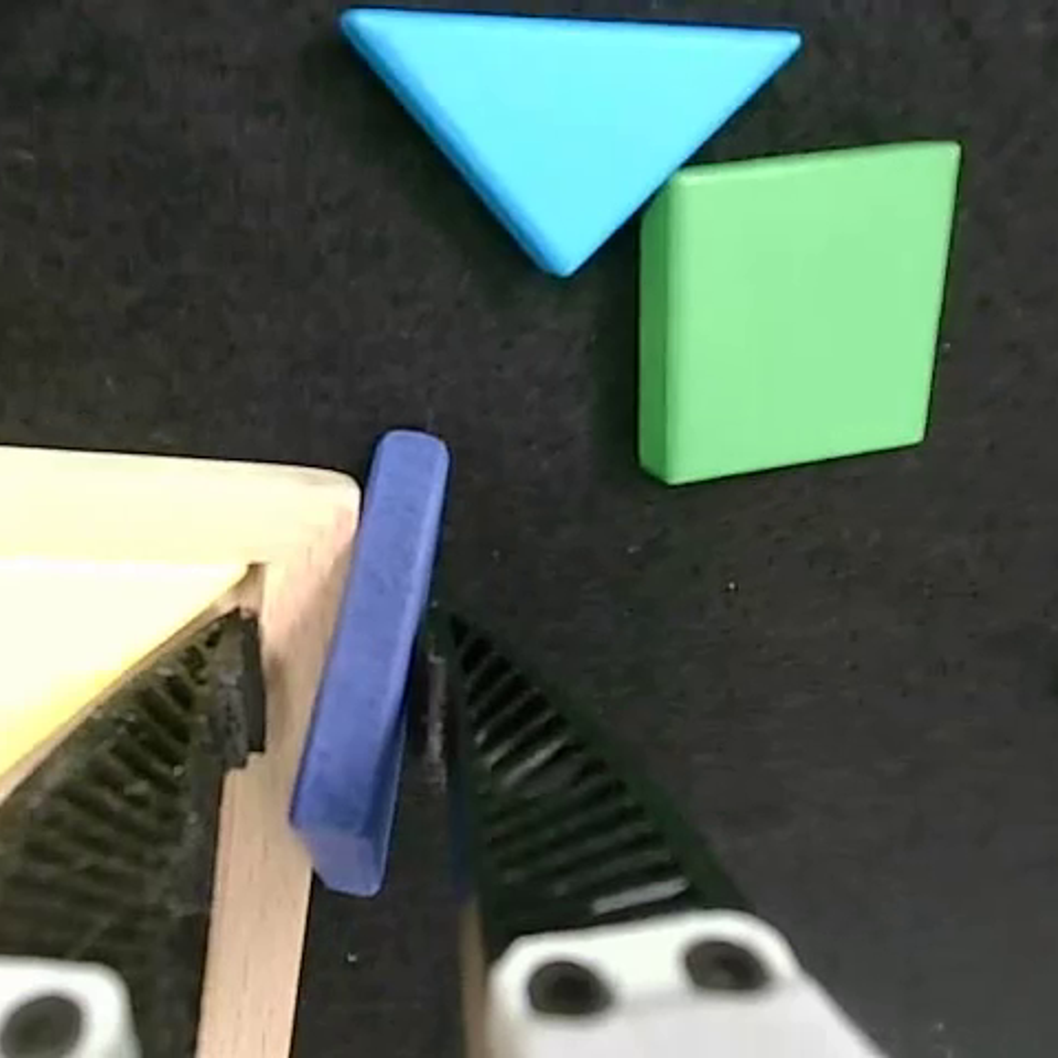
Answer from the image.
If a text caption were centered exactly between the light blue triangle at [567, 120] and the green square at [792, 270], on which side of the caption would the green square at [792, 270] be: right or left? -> Right.
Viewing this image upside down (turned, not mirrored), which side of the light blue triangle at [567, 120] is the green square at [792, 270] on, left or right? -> Left.
